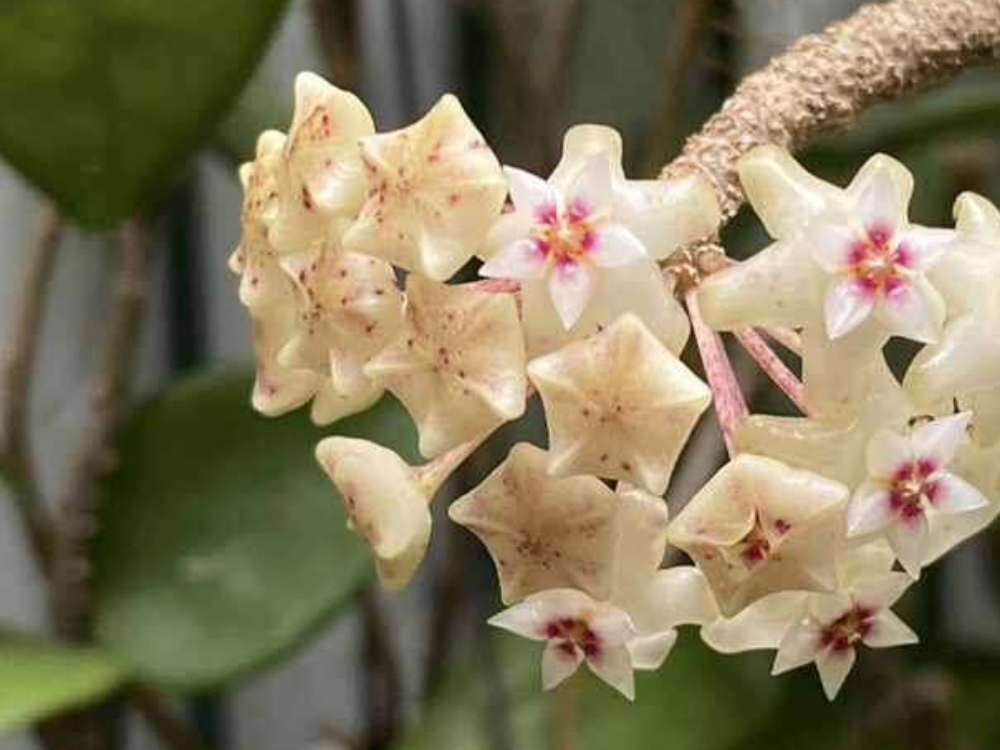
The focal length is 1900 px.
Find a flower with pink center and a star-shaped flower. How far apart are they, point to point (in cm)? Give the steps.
Flower with pink center: at (879, 265), depth ≈ 13.7 cm
Star-shaped flower: at (831, 272), depth ≈ 13.6 cm
Gap in the image plane ≈ 0.4 cm
Depth gap = 13.7 - 13.6 = 0.1 cm
Distance = sqrt(gap in the image plane^2 + depth gap^2) = sqrt(0.4^2 + 0.1^2) = 0.4 cm
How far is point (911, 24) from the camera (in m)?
0.16
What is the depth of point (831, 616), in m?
0.15
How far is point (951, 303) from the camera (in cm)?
14.5
